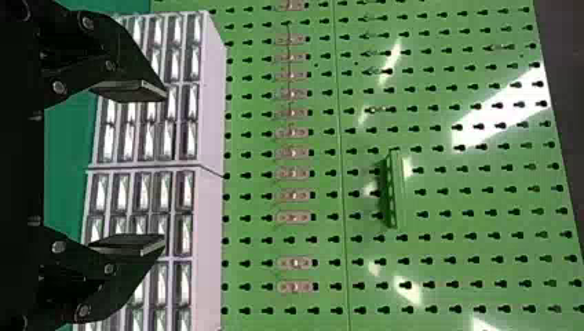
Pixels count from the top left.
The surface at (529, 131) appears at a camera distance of 26.6 inches.
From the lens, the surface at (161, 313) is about 19.8 inches away.
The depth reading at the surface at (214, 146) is 25.4 inches.
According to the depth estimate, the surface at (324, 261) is 25.7 inches from the camera.
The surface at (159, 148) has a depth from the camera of 22.1 inches.
